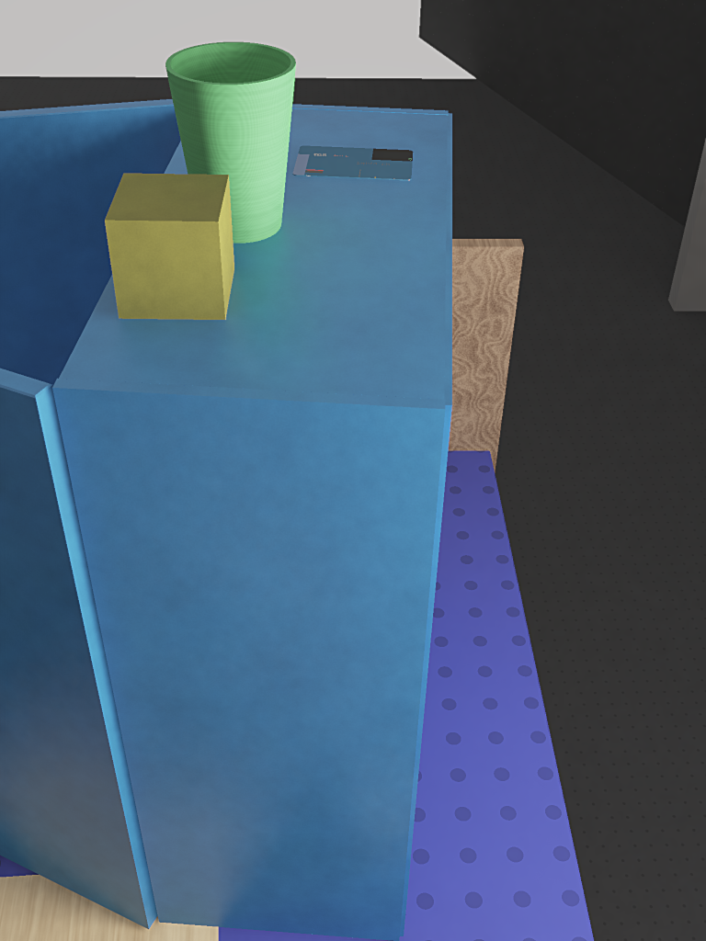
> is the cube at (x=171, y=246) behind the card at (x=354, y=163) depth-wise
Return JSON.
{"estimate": false}
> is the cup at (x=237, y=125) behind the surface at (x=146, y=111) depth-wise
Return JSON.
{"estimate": false}
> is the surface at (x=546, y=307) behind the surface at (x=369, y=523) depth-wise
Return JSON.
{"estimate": true}
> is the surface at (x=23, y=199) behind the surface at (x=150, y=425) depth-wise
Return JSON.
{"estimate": true}
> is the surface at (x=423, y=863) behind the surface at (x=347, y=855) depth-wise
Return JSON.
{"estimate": true}
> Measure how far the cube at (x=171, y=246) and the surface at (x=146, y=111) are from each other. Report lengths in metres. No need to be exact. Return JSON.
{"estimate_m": 0.34}
